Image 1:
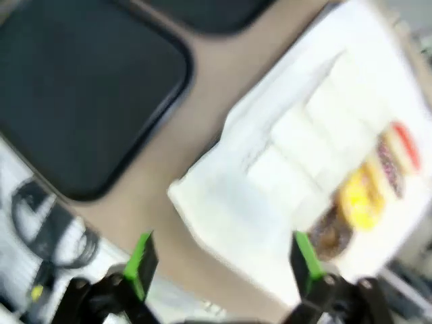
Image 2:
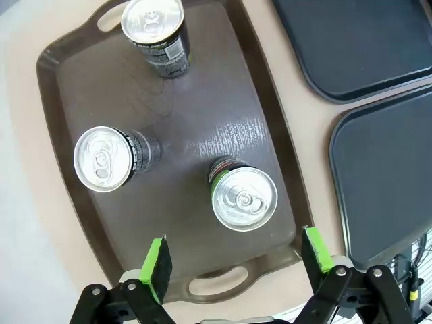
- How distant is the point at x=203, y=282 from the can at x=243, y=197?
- 19.6 cm
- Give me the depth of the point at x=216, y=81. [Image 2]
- 28.4 cm
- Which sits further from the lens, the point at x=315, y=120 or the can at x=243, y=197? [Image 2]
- the point at x=315, y=120
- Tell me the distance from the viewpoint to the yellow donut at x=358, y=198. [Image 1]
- 25.7 cm
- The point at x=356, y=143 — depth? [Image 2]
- 31.2 cm
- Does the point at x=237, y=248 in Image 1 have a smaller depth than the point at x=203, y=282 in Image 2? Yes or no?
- yes
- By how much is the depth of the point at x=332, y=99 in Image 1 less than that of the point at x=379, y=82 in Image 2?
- 4.8 cm
